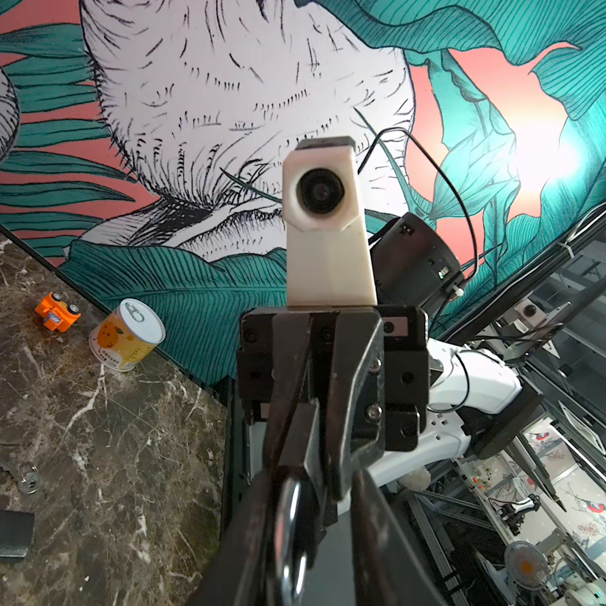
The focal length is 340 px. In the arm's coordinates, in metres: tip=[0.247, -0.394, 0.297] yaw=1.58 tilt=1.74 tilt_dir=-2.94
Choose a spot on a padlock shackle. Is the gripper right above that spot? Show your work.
Padlock shackle: pixel (289, 529)
Where the gripper would land: (305, 488)
Gap right in the picture ≈ -0.004 m
Gap up in the picture ≈ -0.014 m
Picture right, in the arm's axes = (cos(yaw), sin(yaw)) = (cos(1.58), sin(1.58)) = (-0.009, 1.000)
Picture up, in the arm's axes = (-sin(yaw), cos(yaw)) = (-1.000, -0.009)
Move = gap right × picture right + gap up × picture up = -0.004 × (-0.009, 1.000) + (-0.014) × (-1.000, -0.009) = (0.014, -0.004) m
Goal = tip + move = (0.247, -0.394) + (0.014, -0.004) = (0.261, -0.398) m
Length of the move = √(0.014² + (-0.004)²) = 0.015 m
Lined up (within 0.02 m)? 0.015 < 0.02, so yes
